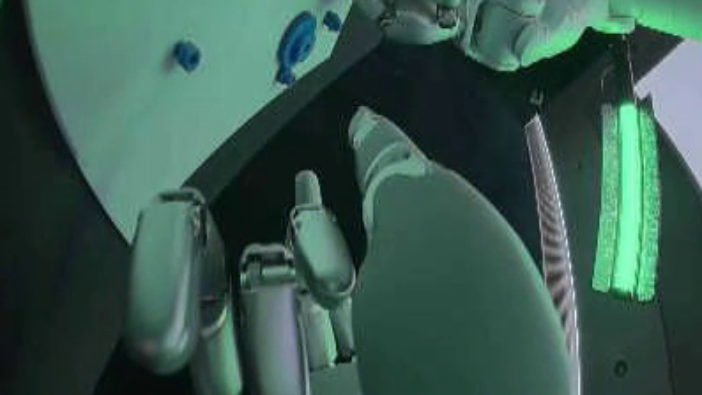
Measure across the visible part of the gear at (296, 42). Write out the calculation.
True size ≈ 7.8 cm
Edges: (278, 81), (311, 14)
Size in the image = √((311 - 278)² + (81 - 14)²) = 75 px
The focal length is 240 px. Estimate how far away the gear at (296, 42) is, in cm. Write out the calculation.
Depth = focal length × true size / size in the image = 240 × 7.8 / 75 = 25.0 cm
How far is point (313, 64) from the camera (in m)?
0.364
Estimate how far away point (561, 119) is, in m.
1.840
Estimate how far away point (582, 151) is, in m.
1.480
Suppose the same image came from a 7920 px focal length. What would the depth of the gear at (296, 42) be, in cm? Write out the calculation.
Depth = focal length × true size / size in the image = 7920 × 7.8 / 75 = 823.7 cm
